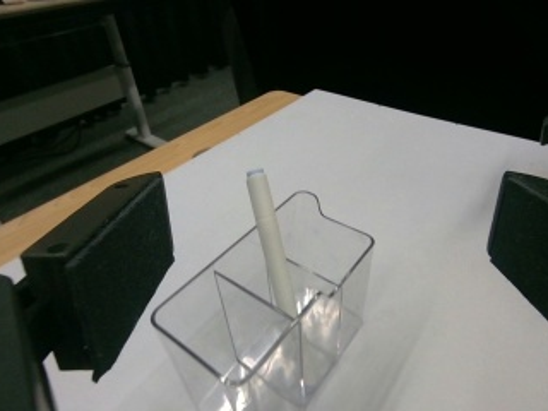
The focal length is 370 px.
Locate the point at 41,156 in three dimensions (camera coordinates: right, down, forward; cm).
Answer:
(-116.9, -24.7, 197.0)

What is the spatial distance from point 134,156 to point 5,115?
0.51 metres

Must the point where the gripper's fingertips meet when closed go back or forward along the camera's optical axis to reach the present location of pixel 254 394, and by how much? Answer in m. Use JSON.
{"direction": "forward", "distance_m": 0.062}

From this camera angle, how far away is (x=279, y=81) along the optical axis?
1424 millimetres

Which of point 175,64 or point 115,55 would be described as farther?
point 175,64

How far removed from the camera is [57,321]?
0.07 m

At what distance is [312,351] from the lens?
8.37 inches

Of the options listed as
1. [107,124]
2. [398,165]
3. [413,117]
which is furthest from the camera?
[107,124]

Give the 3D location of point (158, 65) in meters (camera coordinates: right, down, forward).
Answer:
(-0.736, -0.897, 2.445)

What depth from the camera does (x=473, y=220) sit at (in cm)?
37.1

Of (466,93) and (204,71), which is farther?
(204,71)

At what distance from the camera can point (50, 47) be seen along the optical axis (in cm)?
188.2

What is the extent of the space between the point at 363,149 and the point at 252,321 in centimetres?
33.8

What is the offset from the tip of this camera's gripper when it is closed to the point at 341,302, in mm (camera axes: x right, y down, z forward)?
(22, 56, 110)

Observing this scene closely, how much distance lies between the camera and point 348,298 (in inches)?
9.02

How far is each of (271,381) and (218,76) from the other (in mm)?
2795

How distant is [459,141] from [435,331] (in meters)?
0.31

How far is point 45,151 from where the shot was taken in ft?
6.60

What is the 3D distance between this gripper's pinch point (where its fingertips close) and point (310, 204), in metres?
0.15

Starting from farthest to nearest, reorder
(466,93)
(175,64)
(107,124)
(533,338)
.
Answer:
(175,64) → (107,124) → (466,93) → (533,338)

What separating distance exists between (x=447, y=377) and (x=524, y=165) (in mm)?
314

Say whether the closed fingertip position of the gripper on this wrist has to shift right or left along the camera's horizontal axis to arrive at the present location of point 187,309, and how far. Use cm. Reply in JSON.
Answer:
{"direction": "left", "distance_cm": 6.5}

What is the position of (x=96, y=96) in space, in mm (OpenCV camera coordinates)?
(-801, -495, 1752)

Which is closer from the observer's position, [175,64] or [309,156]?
[309,156]

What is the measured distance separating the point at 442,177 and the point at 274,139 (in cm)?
23.7

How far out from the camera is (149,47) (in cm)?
235.4

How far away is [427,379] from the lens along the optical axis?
0.25m
